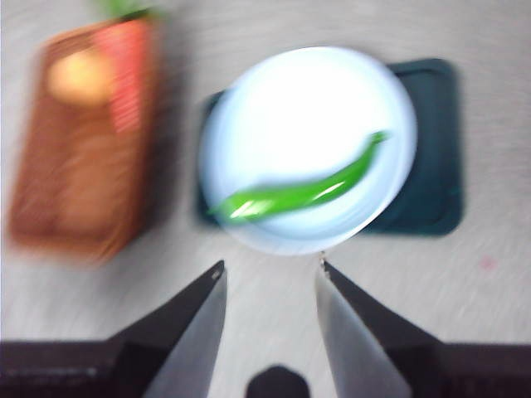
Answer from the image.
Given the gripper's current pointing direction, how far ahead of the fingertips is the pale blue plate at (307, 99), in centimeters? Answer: 27.1
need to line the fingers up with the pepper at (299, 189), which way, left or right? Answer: right
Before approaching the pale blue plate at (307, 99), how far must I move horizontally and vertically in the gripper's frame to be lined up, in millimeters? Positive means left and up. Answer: -36, 28
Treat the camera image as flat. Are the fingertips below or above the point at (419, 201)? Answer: below
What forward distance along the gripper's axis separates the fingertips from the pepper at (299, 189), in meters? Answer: 0.200
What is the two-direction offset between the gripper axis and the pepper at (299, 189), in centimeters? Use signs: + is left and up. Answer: -2.5, -4.2
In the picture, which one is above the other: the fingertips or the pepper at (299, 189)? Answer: the pepper at (299, 189)
